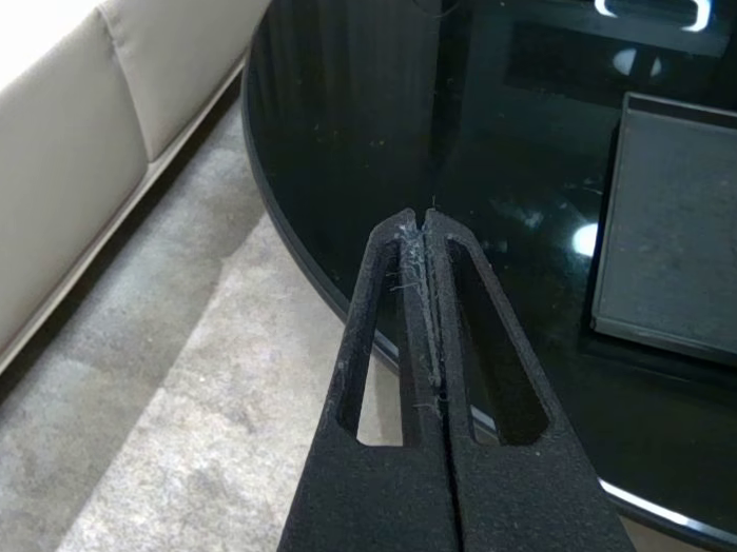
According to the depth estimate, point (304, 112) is 60.8 centimeters from the camera.
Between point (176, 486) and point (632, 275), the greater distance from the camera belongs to point (176, 486).
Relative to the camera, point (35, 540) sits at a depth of 80.7 centimeters.
